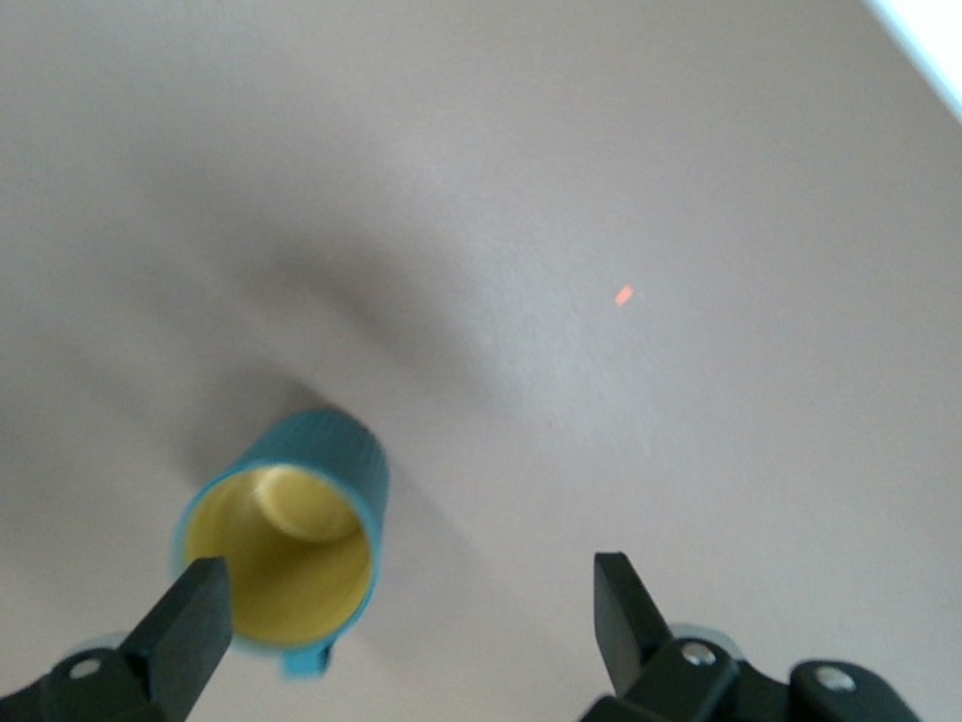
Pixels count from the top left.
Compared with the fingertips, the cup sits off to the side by 0.073 m to the left.
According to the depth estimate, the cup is 0.334 m from the camera.
